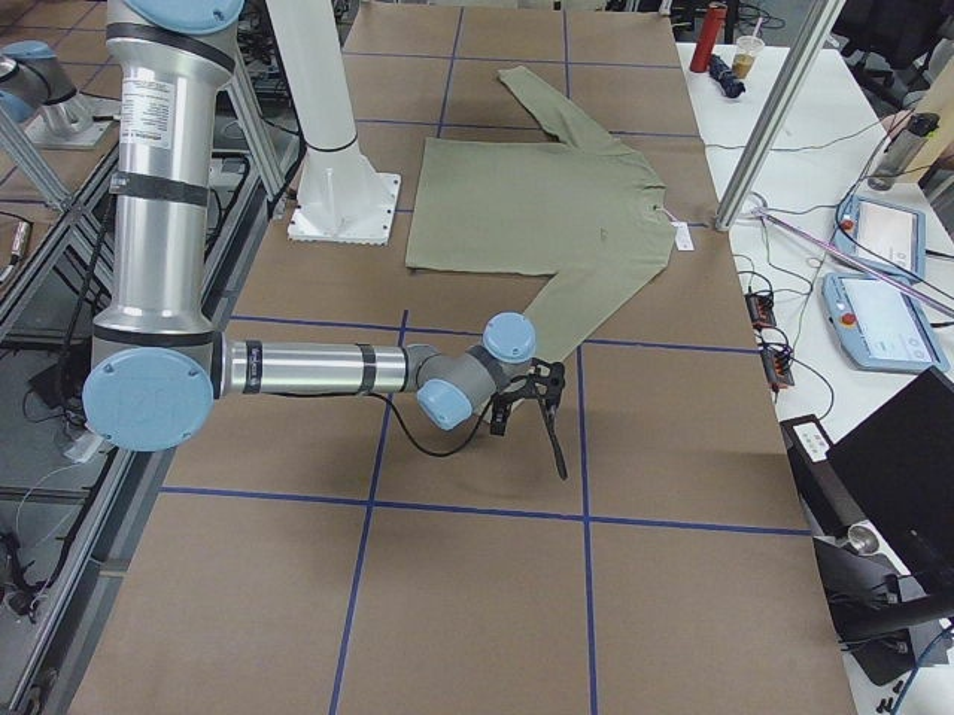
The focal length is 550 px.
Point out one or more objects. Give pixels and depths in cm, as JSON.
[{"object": "clear bottle black lid", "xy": [902, 145], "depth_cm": 162.7}, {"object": "red water bottle", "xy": [711, 27], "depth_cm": 194.5}, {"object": "white paper price tag", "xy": [683, 239], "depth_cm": 142.2}, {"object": "dark folded umbrella", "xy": [719, 69], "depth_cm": 204.1}, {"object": "aluminium frame post", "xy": [814, 33], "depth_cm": 102.7}, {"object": "black laptop computer", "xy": [901, 458], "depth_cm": 86.0}]
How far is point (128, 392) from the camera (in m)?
0.548
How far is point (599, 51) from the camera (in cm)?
198.5
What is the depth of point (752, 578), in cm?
94.7
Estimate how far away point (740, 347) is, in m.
1.227
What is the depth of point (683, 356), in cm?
121.7
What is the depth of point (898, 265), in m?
1.476
